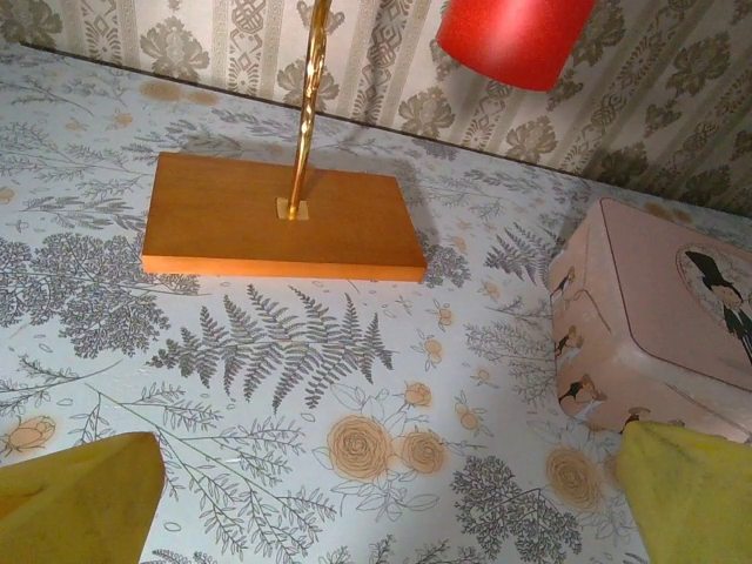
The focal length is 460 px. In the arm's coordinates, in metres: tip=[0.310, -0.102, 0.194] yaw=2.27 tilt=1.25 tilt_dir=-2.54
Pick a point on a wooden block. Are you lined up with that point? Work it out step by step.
Wooden block: pixel (213, 223)
Spot straight below the gripper: below the picture
Offset right in the picture ≈ -0.089 m
Offset up in the picture ≈ 0.233 m
Picture right, in the arm's axes = (cos(yaw), sin(yaw)) = (cos(2.27), sin(2.27)) = (-0.644, 0.765)
Picture up, in the arm's axes = (-sin(yaw), cos(yaw)) = (-0.765, -0.644)
Move = offset right × picture right + offset up × picture up = -0.089 × (-0.644, 0.765) + 0.233 × (-0.765, -0.644) = (-0.121, -0.218) m
New position = tip + move = (0.310, -0.102) + (-0.121, -0.218) = (0.189, -0.320) m
Distance to move = √((-0.121)² + (-0.218)²) = 0.249 m
Lined up (within 0.02 m)? 0.249 ≥ 0.02, so no
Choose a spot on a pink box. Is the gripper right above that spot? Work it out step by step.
Pink box: pixel (651, 296)
Spot straight below the gripper: below the picture
Offset right in the picture ≈ 0.219 m
Offset up in the picture ≈ 0.176 m
Picture right, in the arm's axes = (cos(yaw), sin(yaw)) = (cos(2.27), sin(2.27)) = (-0.644, 0.765)
Picture up, in the arm's axes = (-sin(yaw), cos(yaw)) = (-0.765, -0.644)
Move = offset right × picture right + offset up × picture up = 0.219 × (-0.644, 0.765) + 0.176 × (-0.765, -0.644) = (-0.276, 0.054) m
New position = tip + move = (0.310, -0.102) + (-0.276, 0.054) = (0.034, -0.048) m
Distance to move = √((-0.276)² + 0.054²) = 0.281 m
Lined up (within 0.02 m)? 0.281 ≥ 0.02, so no
